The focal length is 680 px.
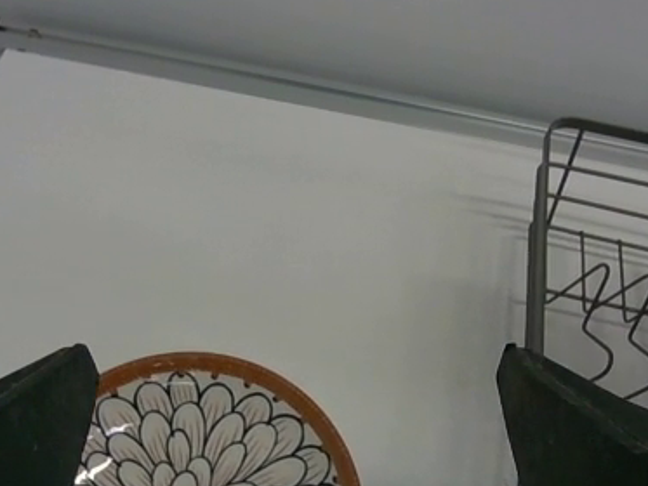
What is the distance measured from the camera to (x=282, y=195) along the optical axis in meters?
0.55

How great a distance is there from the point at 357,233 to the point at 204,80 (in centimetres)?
21.1

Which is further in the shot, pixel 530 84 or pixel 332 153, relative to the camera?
pixel 530 84

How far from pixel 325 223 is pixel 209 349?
0.460 feet

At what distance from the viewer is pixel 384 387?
1.503 feet

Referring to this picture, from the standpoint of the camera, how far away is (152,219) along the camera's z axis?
519mm

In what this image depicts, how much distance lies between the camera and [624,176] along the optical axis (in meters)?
0.60

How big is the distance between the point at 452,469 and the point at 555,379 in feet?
1.10

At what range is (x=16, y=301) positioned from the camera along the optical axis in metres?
0.47

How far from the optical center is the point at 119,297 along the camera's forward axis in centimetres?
47.6

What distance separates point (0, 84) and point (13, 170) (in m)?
0.10

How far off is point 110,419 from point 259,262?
0.519 feet

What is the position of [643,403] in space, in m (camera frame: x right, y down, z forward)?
(0.225, 0.113, 0.471)

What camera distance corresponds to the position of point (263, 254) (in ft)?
1.68

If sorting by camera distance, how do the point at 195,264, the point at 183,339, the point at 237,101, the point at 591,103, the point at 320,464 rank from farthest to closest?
the point at 591,103 > the point at 237,101 > the point at 195,264 > the point at 183,339 > the point at 320,464

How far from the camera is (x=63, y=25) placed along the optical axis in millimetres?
655

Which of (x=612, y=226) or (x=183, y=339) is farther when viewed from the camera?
(x=612, y=226)

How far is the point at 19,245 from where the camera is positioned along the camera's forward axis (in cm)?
49.3

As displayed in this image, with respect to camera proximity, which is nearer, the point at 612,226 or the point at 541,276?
the point at 541,276

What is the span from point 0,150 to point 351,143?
0.933 feet

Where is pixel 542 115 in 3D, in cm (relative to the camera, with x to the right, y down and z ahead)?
(21.2, -12.3, 66.5)

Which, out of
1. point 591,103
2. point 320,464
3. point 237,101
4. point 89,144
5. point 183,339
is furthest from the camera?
point 591,103

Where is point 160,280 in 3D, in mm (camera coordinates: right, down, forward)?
(-117, 27, 489)
